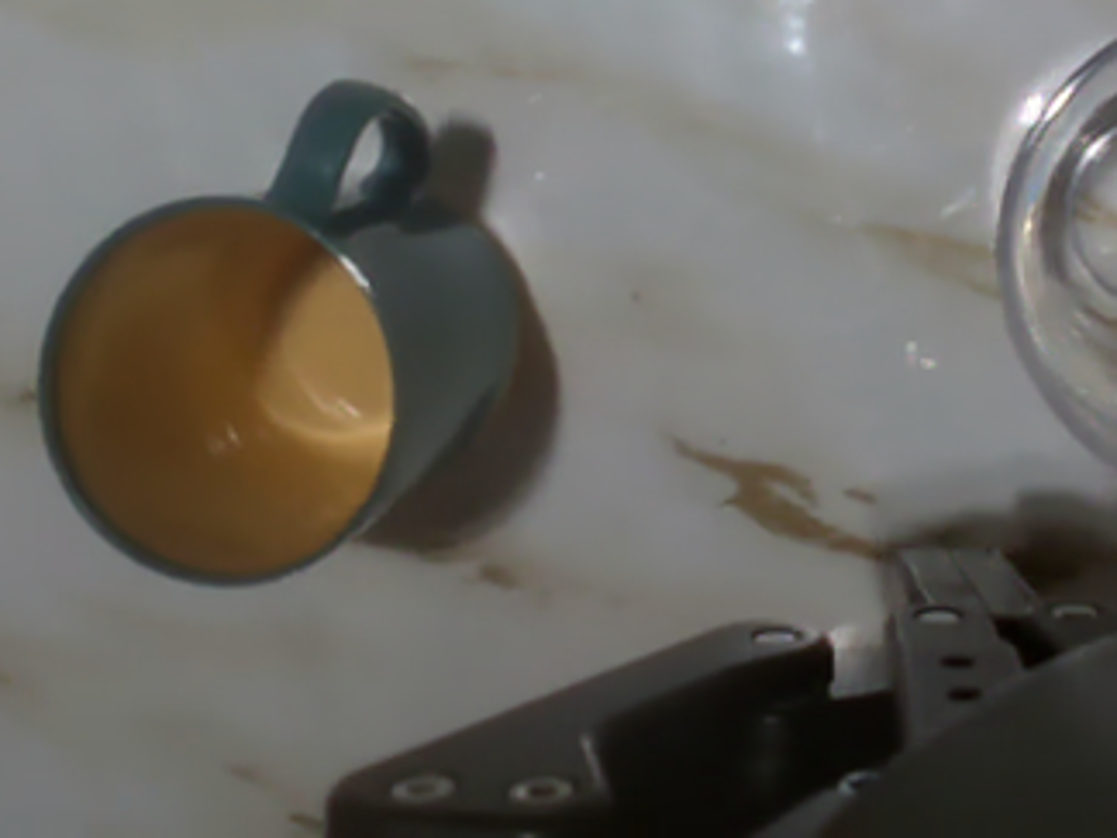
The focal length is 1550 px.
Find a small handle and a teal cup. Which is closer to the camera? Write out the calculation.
Small handle: at (349, 108), depth: about 34.5 cm
Teal cup: at (280, 325), depth: about 43.4 cm
Depths: 34.5 < 43.4
Answer: small handle
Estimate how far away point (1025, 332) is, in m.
0.283
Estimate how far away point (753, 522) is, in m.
0.423
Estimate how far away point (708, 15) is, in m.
0.414
